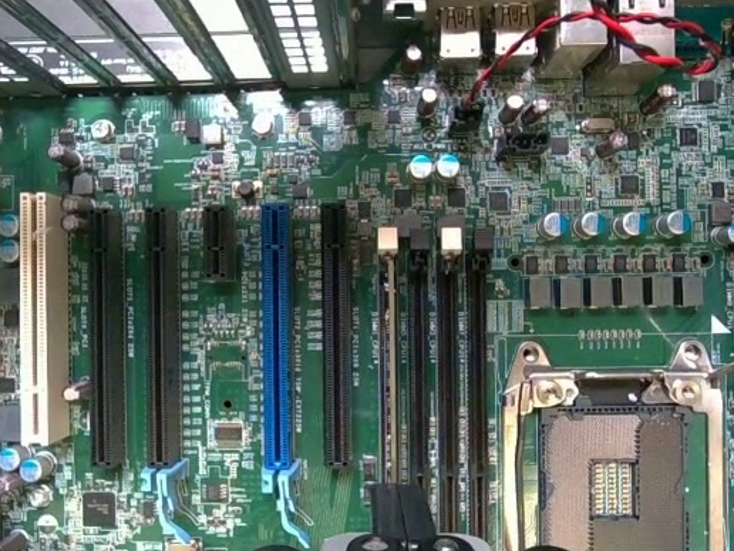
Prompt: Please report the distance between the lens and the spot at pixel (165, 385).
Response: Roughly 19.6cm

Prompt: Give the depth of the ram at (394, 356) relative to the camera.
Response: Roughly 19.4cm

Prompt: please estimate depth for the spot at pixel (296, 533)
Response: Roughly 18.8cm

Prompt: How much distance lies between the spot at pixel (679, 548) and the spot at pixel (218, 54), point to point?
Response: Roughly 22.6cm

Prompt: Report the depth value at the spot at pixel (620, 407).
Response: Roughly 19.4cm

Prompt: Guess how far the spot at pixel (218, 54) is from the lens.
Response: Roughly 17.5cm

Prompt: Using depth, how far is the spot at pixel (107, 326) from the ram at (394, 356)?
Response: Roughly 10.2cm

